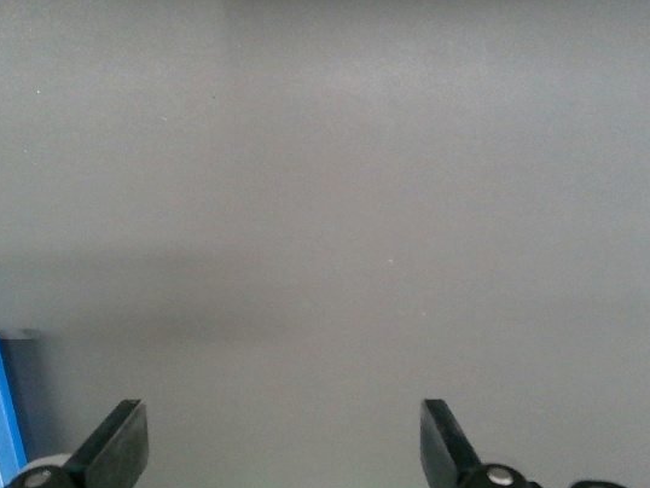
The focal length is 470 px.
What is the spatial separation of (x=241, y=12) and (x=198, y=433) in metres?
0.534

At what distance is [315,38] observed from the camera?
51.9 centimetres

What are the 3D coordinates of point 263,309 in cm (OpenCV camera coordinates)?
(-7.8, 8.4, 59.4)

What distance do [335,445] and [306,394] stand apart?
91mm

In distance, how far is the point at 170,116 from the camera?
1.734ft

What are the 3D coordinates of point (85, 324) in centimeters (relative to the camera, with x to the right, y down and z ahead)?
(-30.7, 10.3, 58.2)

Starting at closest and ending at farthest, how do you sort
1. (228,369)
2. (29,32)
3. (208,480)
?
1. (29,32)
2. (228,369)
3. (208,480)

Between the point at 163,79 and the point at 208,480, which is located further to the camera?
the point at 208,480

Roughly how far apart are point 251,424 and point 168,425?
0.114 metres

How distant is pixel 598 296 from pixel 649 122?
0.221 m

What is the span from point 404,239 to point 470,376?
0.216 meters

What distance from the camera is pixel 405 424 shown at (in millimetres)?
649

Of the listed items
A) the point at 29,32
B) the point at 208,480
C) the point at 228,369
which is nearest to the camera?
the point at 29,32

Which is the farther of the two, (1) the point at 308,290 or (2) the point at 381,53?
(1) the point at 308,290

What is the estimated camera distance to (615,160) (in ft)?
1.893

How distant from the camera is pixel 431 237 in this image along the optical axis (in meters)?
0.585

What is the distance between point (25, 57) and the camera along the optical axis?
0.502 m

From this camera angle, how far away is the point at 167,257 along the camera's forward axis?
22.37 inches

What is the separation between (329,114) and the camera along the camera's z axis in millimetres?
540

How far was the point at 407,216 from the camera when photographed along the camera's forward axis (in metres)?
0.576

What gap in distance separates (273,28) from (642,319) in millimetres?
597

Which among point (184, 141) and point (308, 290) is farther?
point (308, 290)

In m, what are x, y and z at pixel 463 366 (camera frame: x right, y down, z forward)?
(0.186, 0.165, 0.633)
